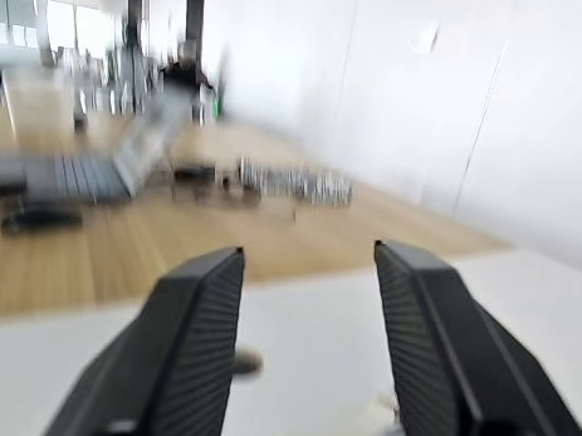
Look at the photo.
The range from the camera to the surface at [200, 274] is 7.5 cm.
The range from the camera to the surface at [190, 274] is 7.5 cm.
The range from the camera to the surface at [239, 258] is 9.5 cm.
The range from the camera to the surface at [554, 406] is 5.4 cm.
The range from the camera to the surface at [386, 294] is 8.7 cm.
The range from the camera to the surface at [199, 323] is 6.6 cm.
